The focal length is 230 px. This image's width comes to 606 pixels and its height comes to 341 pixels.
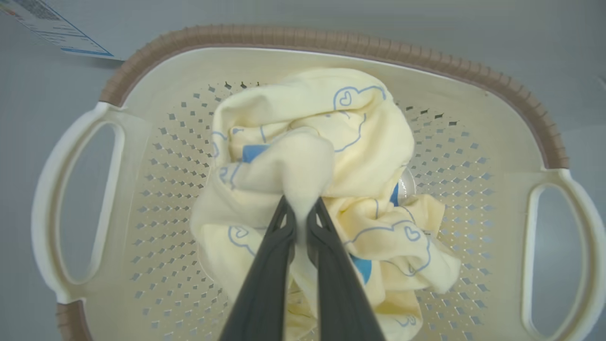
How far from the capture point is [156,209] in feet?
0.615

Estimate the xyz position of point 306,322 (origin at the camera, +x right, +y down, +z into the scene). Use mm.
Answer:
(3, 119, 173)

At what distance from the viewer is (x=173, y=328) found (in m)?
0.157

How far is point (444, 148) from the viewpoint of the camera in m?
0.196

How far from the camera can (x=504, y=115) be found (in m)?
0.151

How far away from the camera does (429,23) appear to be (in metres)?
0.150

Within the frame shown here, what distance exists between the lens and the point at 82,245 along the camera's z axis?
25.7 cm

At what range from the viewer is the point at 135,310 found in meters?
0.150

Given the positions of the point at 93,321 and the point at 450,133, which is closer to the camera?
the point at 93,321

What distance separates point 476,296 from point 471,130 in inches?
4.73

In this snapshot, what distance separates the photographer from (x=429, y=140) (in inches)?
8.07

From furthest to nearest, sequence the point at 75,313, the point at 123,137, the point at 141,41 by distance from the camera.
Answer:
the point at 141,41 > the point at 123,137 > the point at 75,313

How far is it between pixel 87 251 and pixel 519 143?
1.379ft

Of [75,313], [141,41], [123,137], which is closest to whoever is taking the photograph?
[75,313]

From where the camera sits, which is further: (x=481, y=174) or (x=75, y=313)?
(x=481, y=174)

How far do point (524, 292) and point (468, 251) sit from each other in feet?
0.135

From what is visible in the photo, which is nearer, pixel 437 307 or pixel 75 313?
pixel 75 313

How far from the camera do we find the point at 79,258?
0.837ft

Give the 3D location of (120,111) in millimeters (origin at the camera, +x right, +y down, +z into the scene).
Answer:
(-125, -37, 157)

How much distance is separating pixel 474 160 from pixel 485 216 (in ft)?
0.139

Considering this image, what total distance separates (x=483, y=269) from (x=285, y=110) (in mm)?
177

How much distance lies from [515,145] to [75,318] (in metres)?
0.292

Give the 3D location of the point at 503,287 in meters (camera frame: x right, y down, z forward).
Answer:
(0.132, 0.080, 0.145)
